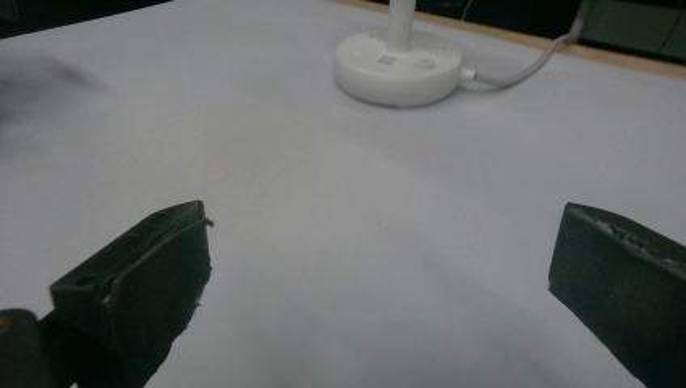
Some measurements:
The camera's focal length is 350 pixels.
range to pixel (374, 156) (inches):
9.9
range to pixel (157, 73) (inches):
14.1
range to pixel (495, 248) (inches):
7.5
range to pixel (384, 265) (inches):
7.2
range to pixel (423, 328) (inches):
6.2
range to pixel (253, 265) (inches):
7.3
